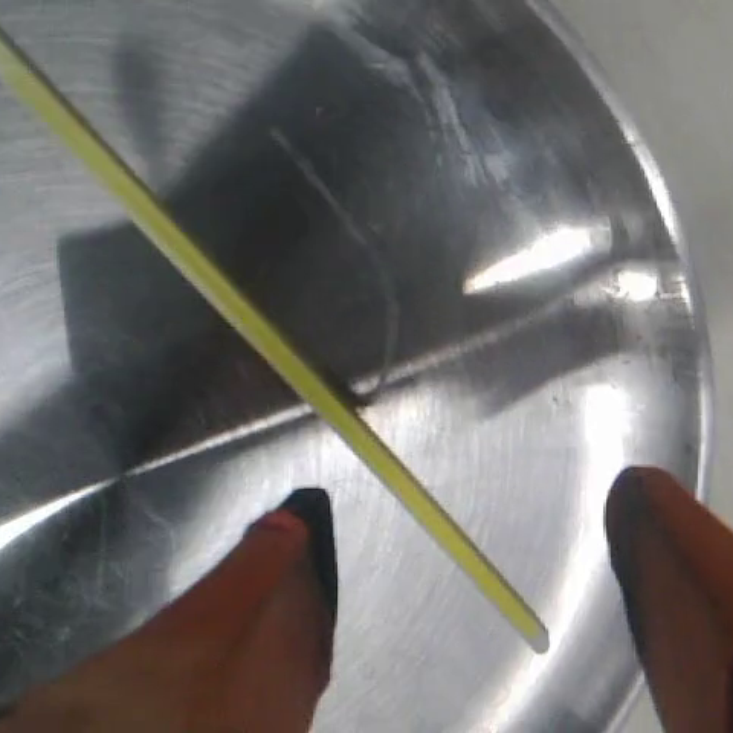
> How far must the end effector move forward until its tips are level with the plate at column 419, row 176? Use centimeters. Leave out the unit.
6.4
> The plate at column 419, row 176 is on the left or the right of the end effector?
left
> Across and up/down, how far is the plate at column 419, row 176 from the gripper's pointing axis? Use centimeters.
1.2 to the left; 4.9 up
